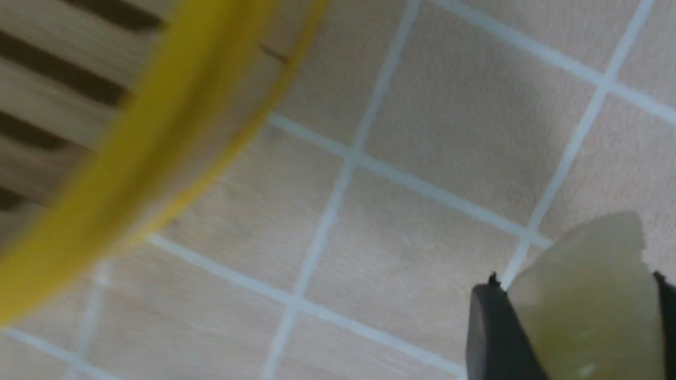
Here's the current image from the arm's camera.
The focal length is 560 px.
Question: Is the spot at [245, 335] nearer than 20 cm to the camera or not? (yes/no)
Answer: yes

Question: Which is farther out, the spot at [132, 278] or the spot at [498, 374]?
Answer: spot at [132, 278]

Question: Let me know the depth of the spot at [256, 106]. (in cm) Leave out the unit.
Answer: 13.7

Question: At what distance from the camera does the spot at [528, 172] appear? (in cm) Leave out the unit.
Answer: 14.4

Question: how far the spot at [498, 374] from the spot at [256, 106]
(in cm) Leave out the unit.
Answer: 8.2

Question: How far is the spot at [528, 172] from the spot at [132, 278]? (in cm) Leave out the unit.
Answer: 10.9

